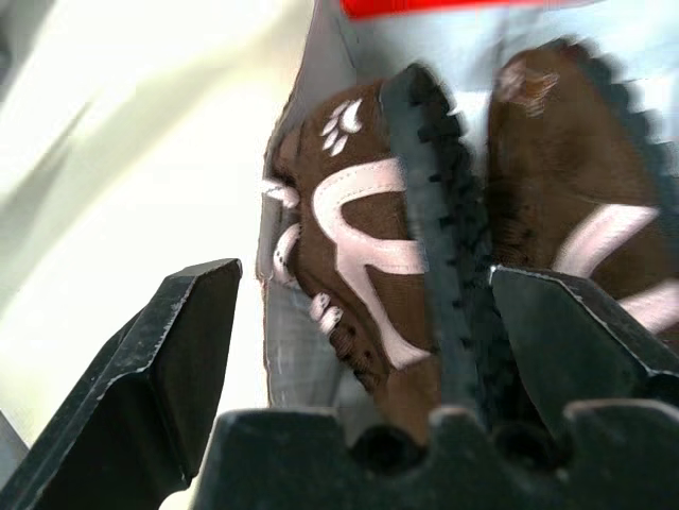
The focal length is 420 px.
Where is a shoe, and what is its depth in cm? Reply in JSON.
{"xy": [364, 169], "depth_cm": 13.2}
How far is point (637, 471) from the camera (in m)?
0.04
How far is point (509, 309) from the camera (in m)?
0.09
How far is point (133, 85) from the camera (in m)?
0.29
